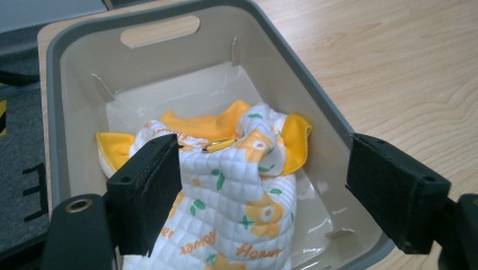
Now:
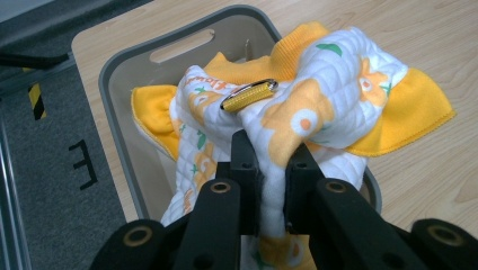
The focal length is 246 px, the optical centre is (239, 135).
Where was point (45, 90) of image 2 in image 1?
[12, 107]
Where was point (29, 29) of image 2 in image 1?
[12, 47]
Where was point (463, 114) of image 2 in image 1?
[466, 135]
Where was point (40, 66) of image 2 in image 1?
[12, 82]
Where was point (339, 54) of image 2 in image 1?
moved
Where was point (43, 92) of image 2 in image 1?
[9, 109]
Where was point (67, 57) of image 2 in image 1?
hidden
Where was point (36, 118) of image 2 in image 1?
out of view
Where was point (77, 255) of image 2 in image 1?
out of view
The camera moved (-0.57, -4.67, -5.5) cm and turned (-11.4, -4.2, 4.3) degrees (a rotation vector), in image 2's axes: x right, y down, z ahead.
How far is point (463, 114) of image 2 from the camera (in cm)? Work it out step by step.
Match in image 1: (466, 135)
Lens distortion: small
With the camera's turn undone = (466, 135) rotated by (11.4, 4.2, -4.3) degrees = (507, 64)
Shift in y = 64 − 114 = -50 px
Pixels from centre = 64 − 135 = -71 px
Depth = (focal length × move down − pixels from centre × move ahead) / shift = (246 × (-4.67) − (-71) × (-5.5)) / (-50) = (-1148.82 − 390.5) / (-50) = -1539.32 / (-50) = 30.8 cm
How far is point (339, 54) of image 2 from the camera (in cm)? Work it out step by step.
Match in image 1: it moved, so can't triangulate
Estimated depth ≈ 10.1 cm
